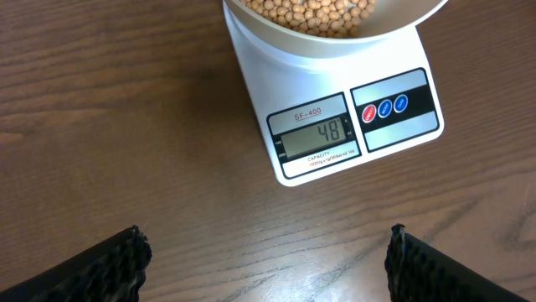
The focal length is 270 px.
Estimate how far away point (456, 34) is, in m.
0.254
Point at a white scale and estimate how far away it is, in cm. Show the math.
Location: (347, 108)
Edges: (251, 96), (420, 42)
Size in pixels = sqrt((420 - 251)^2 + (96 - 42)^2) = 177 px
Real size: about 15.1 cm
Distance from the camera = focal length * real size / size in pixels = 270 * 15.1 / 177 = 23.0 cm
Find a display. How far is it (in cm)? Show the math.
Location: (322, 134)
Edges: (283, 147), (342, 128)
Size in pixels = sqrt((342 - 283)^2 + (147 - 128)^2) = 62 px
Real size: about 5.1 cm
Distance from the camera = focal length * real size / size in pixels = 270 * 5.1 / 62 = 22.2 cm
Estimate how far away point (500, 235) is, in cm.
24.3
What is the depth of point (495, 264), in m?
0.241
